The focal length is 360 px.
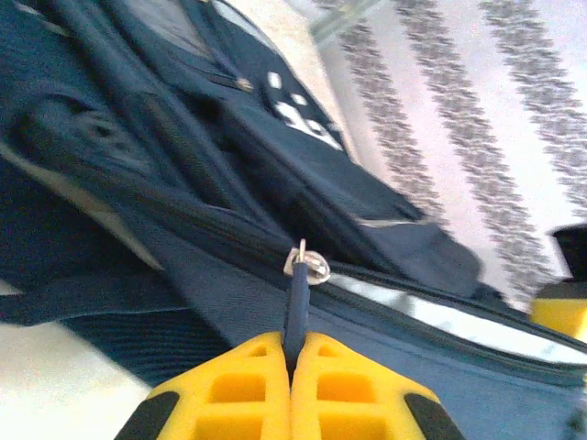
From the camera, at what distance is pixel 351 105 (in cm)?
81.8

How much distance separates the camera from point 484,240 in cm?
69.1

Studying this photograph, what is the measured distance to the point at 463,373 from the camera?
0.14 metres

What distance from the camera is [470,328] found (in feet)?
0.47

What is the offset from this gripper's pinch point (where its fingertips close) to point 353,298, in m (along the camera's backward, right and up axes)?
(-0.039, 0.023, 0.007)

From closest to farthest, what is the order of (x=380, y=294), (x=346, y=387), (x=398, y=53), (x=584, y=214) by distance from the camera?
1. (x=346, y=387)
2. (x=380, y=294)
3. (x=584, y=214)
4. (x=398, y=53)

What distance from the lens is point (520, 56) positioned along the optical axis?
64.8cm

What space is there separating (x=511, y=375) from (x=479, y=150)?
0.64 meters

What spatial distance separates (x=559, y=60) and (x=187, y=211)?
754 mm

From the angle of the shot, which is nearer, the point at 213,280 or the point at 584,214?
the point at 213,280

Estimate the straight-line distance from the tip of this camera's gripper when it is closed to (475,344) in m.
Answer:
0.09

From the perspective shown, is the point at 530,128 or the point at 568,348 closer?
the point at 568,348

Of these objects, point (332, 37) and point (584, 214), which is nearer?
point (584, 214)

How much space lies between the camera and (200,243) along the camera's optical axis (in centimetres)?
14.4

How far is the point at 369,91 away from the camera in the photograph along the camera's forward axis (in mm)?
797

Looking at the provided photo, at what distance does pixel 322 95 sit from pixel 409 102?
199 mm

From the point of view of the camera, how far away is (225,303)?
0.15m

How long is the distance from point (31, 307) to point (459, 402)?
189mm

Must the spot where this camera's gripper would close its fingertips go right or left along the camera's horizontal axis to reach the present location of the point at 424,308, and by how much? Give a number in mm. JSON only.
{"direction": "right", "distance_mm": 51}

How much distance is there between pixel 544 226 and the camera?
0.64 meters

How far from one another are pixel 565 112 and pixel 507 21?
199 mm

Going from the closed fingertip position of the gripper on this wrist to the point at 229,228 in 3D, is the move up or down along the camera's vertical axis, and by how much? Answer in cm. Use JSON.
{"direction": "up", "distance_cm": 3.2}

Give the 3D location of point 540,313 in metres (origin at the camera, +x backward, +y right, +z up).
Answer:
(-0.193, 0.137, -0.049)

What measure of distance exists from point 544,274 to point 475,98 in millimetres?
351

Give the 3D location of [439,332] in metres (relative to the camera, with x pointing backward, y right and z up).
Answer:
(-0.138, 0.059, -0.042)

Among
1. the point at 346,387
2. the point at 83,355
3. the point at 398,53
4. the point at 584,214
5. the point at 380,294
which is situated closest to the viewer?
the point at 346,387

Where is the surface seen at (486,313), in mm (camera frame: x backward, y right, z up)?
(-144, 80, -37)
